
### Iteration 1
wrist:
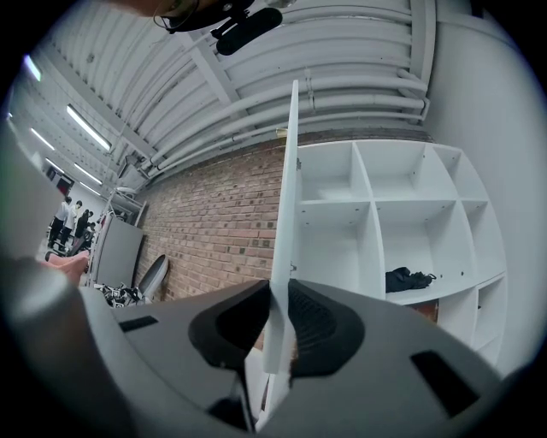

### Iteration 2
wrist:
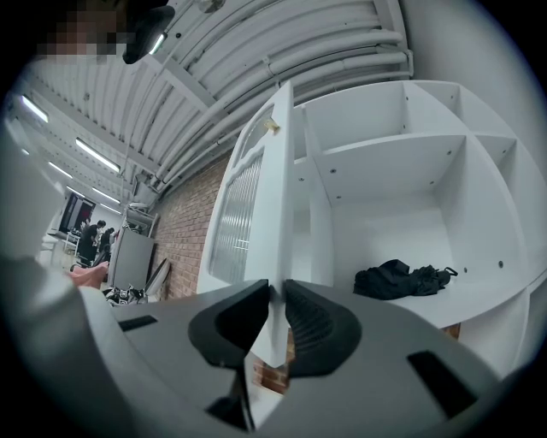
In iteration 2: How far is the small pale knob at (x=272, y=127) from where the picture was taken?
~0.187 metres.

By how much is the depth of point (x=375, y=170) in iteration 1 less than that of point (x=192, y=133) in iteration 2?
0.486 metres.

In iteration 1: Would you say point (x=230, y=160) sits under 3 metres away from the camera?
Yes.

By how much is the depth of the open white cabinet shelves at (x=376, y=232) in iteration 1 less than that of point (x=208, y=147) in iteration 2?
0.984 metres.

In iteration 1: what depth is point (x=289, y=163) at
~0.143 metres.

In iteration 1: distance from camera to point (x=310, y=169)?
~0.686 metres.

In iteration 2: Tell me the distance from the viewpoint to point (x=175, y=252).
~1.108 metres.

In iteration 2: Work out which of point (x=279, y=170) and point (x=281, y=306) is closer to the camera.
Point (x=281, y=306).

